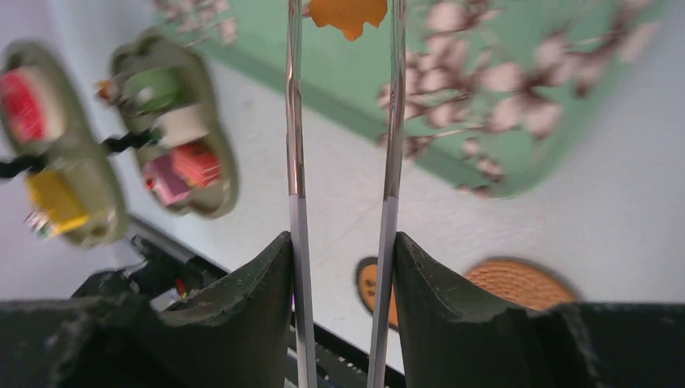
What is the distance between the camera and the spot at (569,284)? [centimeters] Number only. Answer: 24.5
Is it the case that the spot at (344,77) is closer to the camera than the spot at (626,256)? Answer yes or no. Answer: no
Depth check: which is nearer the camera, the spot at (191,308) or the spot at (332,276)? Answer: spot at (191,308)
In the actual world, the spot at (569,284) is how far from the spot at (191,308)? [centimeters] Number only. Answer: 26.1
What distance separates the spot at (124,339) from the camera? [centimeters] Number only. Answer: 4.1
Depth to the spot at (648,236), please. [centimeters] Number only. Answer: 20.8
